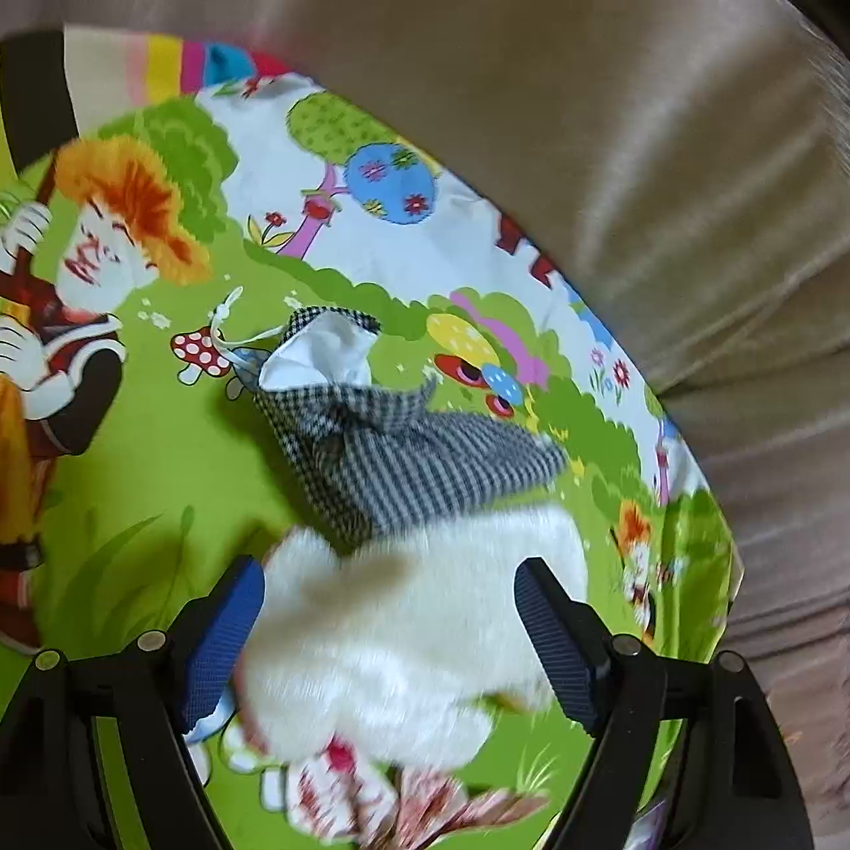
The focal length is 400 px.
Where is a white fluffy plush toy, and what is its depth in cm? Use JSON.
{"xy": [381, 647], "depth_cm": 16.3}
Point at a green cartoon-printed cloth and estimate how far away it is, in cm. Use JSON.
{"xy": [72, 461], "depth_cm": 14.3}
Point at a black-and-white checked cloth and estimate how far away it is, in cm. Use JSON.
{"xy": [381, 464], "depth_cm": 15.5}
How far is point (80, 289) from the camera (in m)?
0.148
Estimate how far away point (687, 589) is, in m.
0.438
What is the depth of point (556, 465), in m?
0.185
